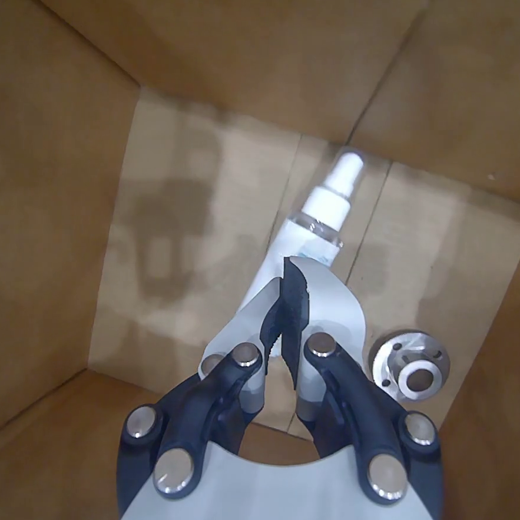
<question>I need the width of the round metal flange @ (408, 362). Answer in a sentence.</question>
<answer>The physical width of the round metal flange @ (408, 362) comes out to 5.7 cm.</answer>
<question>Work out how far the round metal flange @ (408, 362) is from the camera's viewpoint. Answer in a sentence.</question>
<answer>The camera sees the round metal flange @ (408, 362) at a depth of 19.0 cm.</answer>
